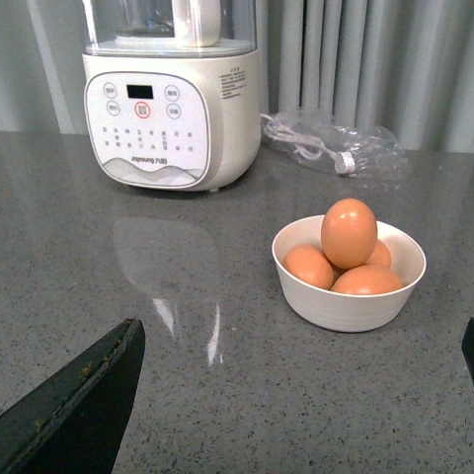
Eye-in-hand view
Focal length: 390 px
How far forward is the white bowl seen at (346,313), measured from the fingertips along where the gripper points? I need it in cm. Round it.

roughly 14 cm

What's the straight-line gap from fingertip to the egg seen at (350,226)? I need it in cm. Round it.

roughly 20 cm

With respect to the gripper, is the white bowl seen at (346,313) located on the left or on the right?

right

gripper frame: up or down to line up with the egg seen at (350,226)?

down

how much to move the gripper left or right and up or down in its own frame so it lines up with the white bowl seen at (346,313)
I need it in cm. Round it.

right by 5 cm / down by 11 cm

